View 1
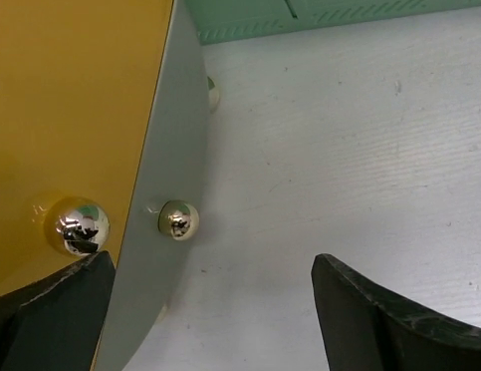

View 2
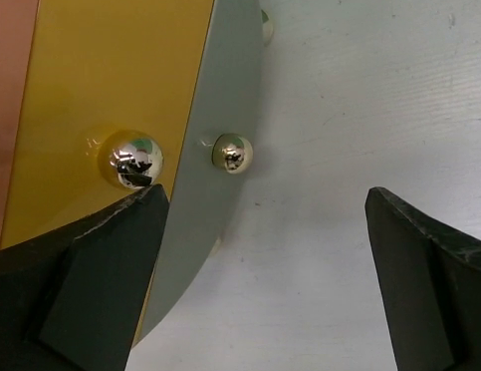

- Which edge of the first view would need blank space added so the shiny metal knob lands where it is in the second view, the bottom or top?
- bottom
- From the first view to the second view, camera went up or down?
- down
